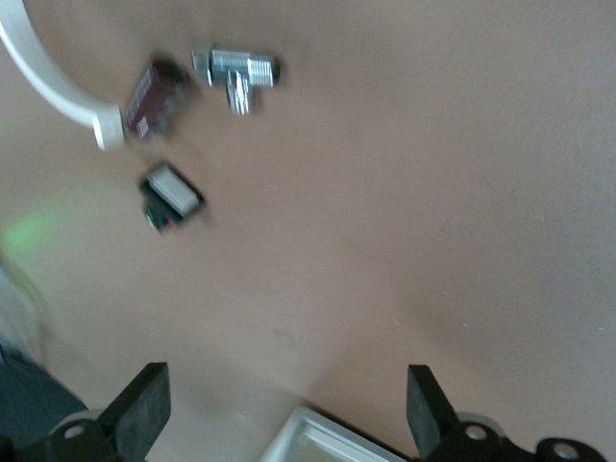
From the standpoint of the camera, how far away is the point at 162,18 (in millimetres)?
289

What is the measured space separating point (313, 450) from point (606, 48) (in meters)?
0.46

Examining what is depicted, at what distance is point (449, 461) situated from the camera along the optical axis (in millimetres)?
91

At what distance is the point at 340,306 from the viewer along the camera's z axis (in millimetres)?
375

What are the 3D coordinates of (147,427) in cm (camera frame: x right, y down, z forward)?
(-5.2, 6.4, 13.1)

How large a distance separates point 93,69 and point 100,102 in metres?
0.03

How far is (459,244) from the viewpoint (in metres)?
0.30

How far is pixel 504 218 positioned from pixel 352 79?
142mm

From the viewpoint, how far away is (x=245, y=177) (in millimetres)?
336

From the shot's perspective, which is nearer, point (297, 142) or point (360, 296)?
point (297, 142)

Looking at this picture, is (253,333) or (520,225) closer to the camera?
(520,225)

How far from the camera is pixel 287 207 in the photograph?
0.34 meters

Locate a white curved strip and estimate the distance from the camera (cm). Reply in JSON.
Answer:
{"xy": [30, 63], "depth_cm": 32.9}

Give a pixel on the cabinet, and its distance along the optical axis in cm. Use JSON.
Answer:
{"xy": [333, 453], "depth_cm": 45.9}

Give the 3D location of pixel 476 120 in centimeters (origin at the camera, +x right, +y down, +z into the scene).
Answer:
(10.6, -7.0, 25.2)

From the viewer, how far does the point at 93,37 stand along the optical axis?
0.32m

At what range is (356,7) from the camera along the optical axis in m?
0.24

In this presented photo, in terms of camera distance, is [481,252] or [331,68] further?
[481,252]
